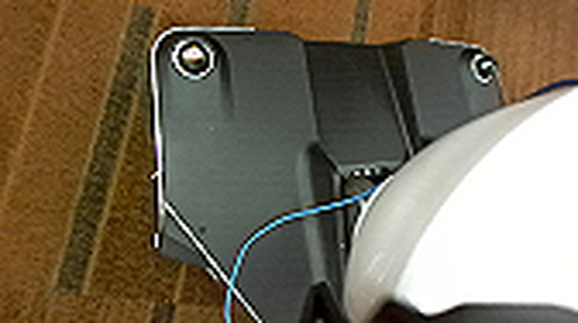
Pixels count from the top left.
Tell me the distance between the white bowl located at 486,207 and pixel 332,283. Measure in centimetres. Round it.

30 centimetres.

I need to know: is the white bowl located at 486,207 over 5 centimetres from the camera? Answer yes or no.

Yes.

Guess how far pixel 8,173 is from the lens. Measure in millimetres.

600 millimetres.

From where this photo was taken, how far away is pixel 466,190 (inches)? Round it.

5 inches.

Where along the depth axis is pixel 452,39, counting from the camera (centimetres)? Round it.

96 centimetres.

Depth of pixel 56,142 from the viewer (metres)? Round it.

0.63 metres.

